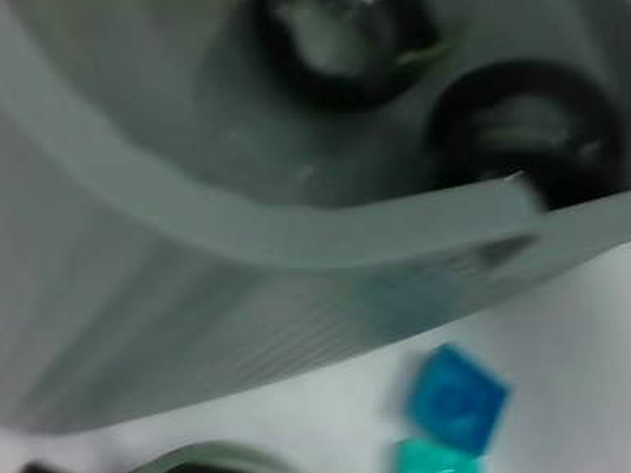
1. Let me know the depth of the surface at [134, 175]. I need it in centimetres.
Around 12.5 cm.
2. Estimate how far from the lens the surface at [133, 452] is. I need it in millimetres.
About 308 mm.
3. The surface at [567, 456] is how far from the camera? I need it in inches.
Maybe 15.2 in.
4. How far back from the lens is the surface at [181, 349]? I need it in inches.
About 8.2 in.
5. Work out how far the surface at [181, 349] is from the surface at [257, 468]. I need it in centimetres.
They're about 9.5 cm apart.
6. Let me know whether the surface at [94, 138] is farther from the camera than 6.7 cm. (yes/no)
Yes
